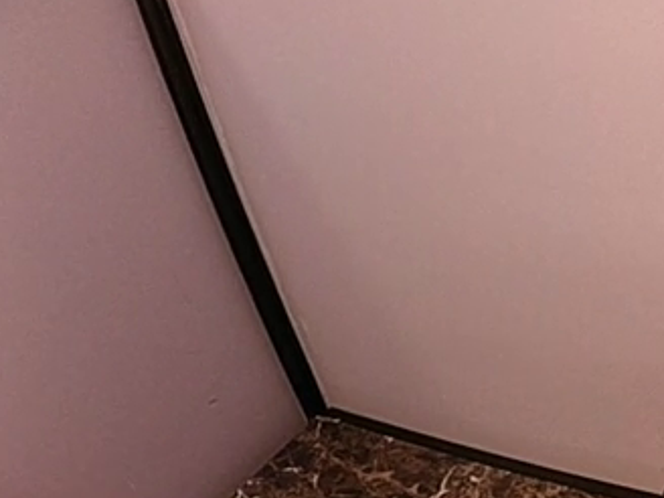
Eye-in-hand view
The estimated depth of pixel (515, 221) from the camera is 67.8 centimetres.
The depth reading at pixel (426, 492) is 85.0 centimetres.
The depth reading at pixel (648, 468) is 70.6 centimetres.
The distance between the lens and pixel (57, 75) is 81.8 centimetres.
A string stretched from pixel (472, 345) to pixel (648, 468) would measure 25.7 centimetres.
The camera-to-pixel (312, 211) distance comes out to 89.7 centimetres.
